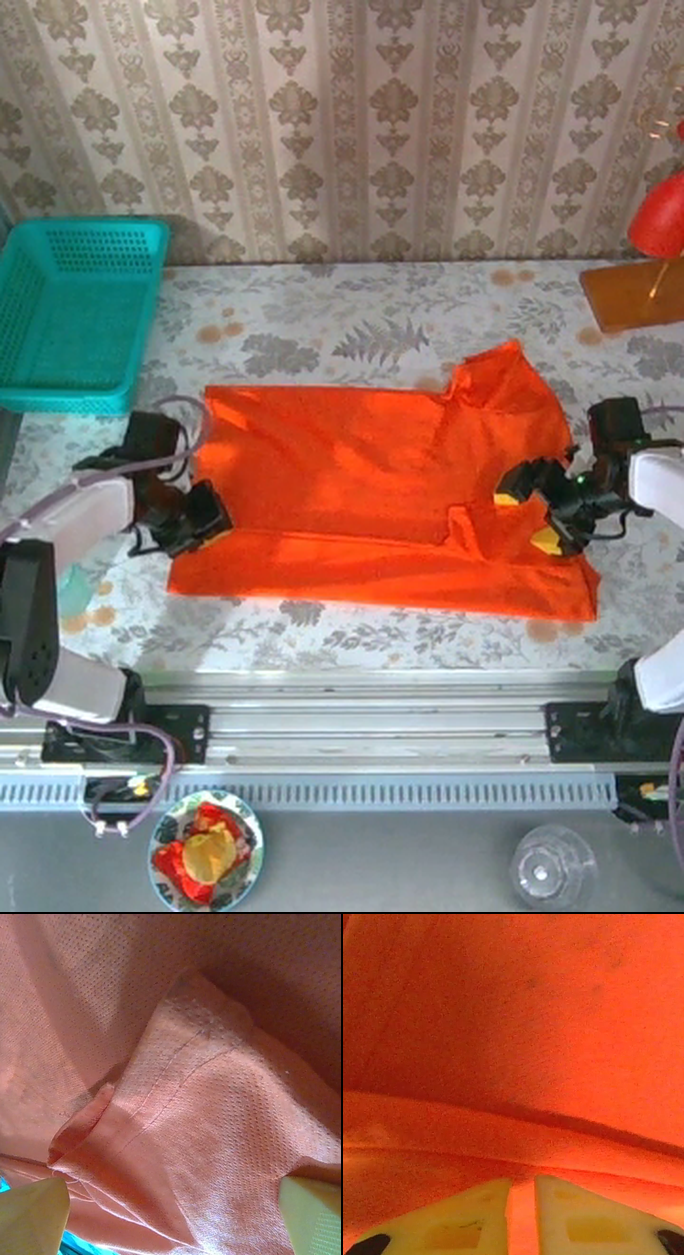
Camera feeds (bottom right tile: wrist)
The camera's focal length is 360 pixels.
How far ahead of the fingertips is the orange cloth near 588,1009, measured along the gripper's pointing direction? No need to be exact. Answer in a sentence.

The orange cloth near 588,1009 is 27 mm ahead.

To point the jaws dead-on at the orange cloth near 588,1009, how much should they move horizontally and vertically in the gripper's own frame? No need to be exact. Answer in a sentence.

Adjust 18 mm right and 42 mm up.

